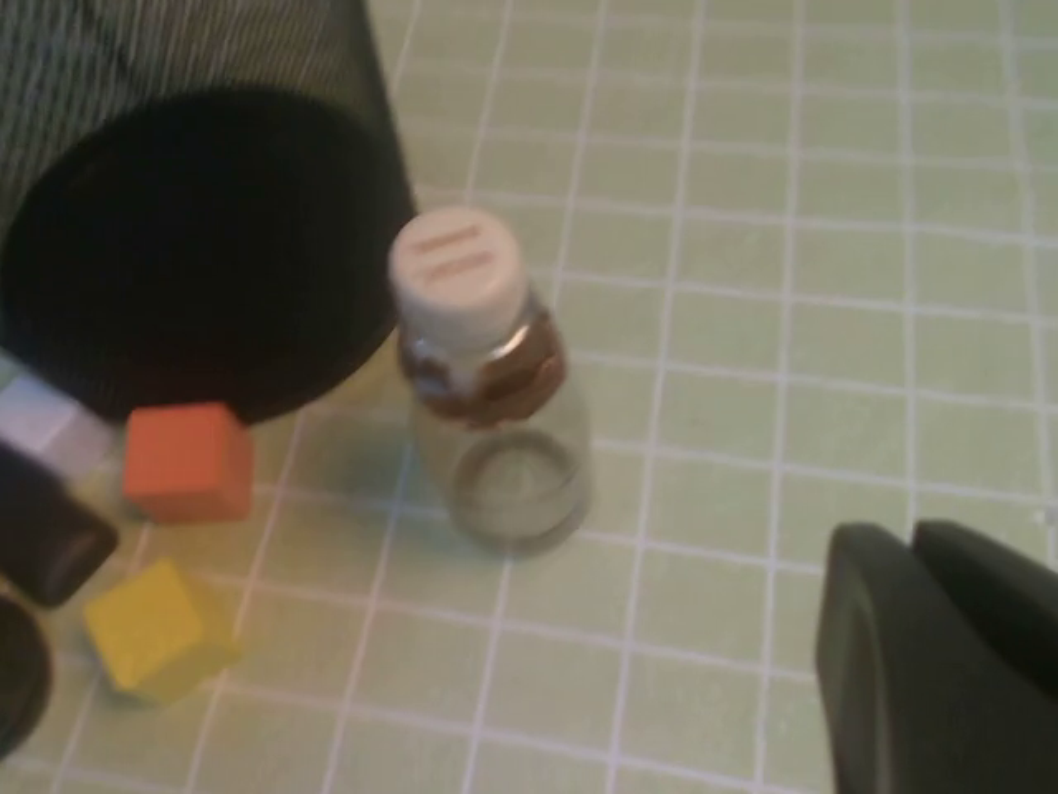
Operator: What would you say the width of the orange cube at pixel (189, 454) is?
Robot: approximately 4.8 cm
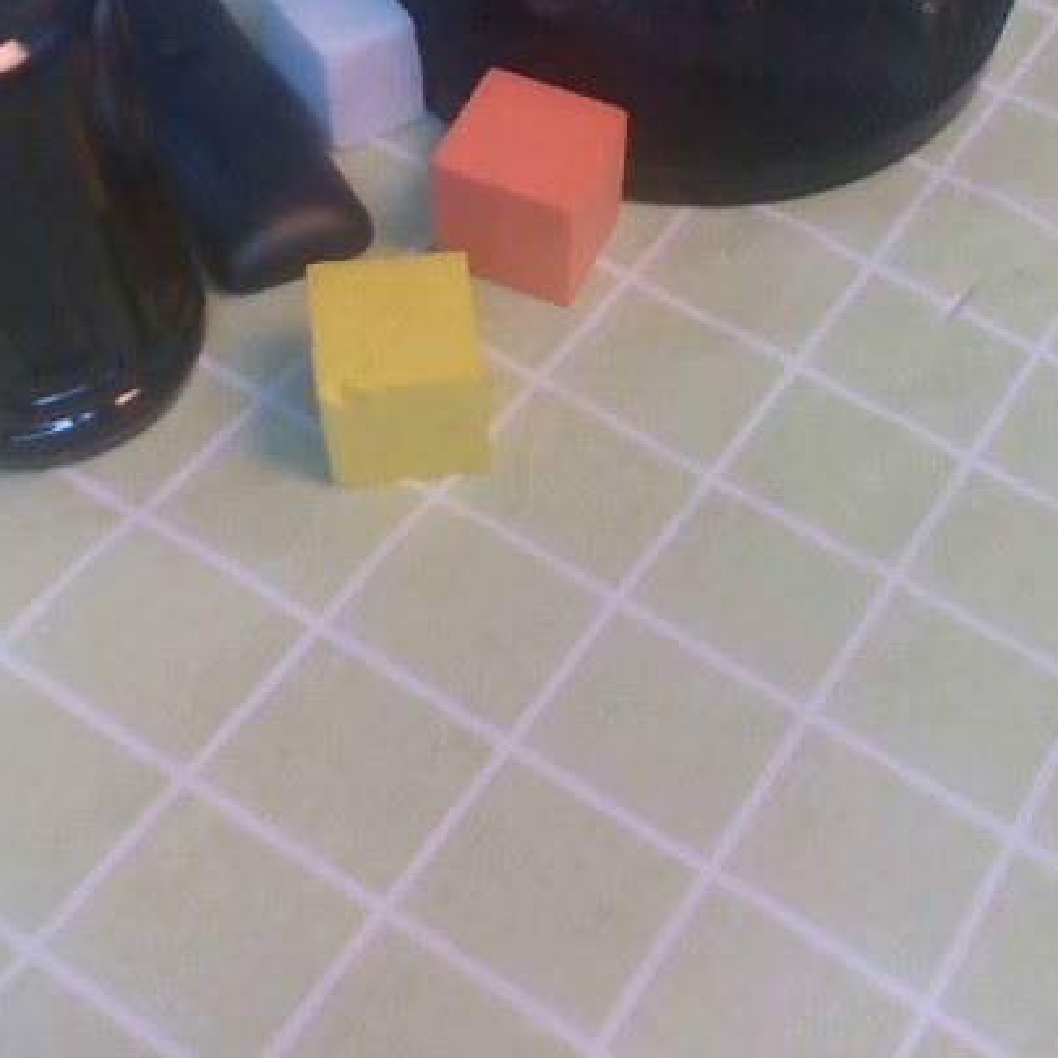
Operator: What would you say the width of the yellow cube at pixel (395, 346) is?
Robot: approximately 3.4 cm
